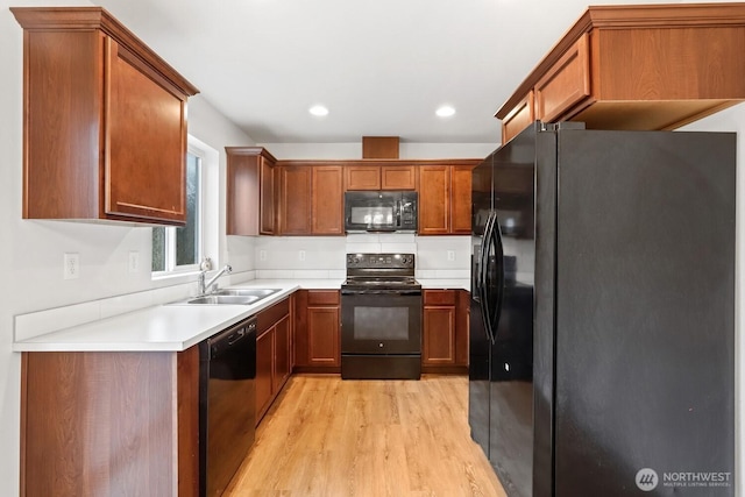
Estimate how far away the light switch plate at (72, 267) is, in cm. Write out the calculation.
Opposite edges: (71, 253), (71, 279)
Actual size ≈ 11.6 cm
Size in pixels = 279 - 253 = 26 px
Focal length ≈ 390 px
Distance = focal length · actual size / size in pixels = 390 · 11.6 / 26 = 174.0 cm
